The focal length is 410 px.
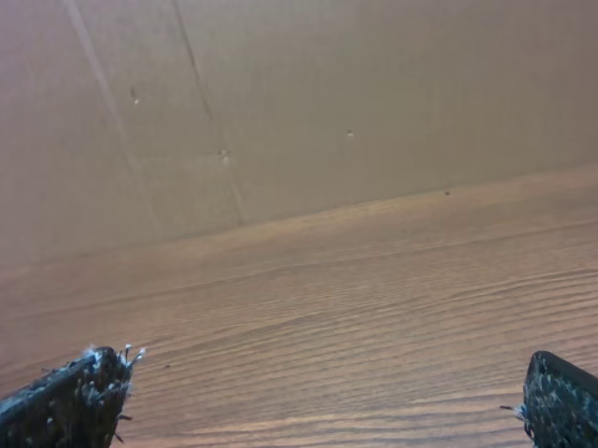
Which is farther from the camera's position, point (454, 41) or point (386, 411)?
point (454, 41)

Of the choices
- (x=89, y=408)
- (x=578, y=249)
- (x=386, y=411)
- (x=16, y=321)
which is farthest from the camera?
(x=16, y=321)

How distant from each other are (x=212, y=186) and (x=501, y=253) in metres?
0.43

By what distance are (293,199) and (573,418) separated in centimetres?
57.7

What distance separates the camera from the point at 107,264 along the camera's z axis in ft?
2.15

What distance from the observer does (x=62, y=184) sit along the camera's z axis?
0.66m

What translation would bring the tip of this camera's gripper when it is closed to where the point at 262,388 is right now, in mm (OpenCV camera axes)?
(-37, 104, 248)

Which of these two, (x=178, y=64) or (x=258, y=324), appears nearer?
(x=258, y=324)

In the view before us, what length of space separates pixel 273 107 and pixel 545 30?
382 millimetres

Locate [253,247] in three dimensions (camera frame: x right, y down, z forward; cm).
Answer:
(-6.4, 3.3, 58.6)

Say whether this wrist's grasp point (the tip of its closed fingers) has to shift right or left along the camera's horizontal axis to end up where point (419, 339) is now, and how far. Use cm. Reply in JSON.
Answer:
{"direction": "right", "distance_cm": 9.8}

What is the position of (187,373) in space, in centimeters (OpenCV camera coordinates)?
(-10.2, 13.9, 38.3)

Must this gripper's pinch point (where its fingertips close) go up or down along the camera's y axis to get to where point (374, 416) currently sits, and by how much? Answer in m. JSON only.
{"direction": "down", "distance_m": 0.106}

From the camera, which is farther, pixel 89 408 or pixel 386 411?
pixel 386 411

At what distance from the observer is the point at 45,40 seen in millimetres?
573

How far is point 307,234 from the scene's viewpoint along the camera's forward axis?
1.912 feet

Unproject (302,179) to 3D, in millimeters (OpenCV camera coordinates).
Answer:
(6, -68, 627)

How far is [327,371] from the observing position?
0.34m

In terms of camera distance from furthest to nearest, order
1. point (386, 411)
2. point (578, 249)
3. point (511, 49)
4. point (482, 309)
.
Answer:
point (511, 49) → point (578, 249) → point (482, 309) → point (386, 411)

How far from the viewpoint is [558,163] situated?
0.58 m

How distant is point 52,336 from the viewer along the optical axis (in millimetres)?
499

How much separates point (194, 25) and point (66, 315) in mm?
414

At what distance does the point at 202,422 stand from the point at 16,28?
573 millimetres

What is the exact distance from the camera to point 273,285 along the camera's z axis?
0.48 m

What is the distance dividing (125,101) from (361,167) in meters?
0.36

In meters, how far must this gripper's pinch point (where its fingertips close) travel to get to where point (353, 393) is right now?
0.24

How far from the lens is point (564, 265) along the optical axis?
1.256 feet
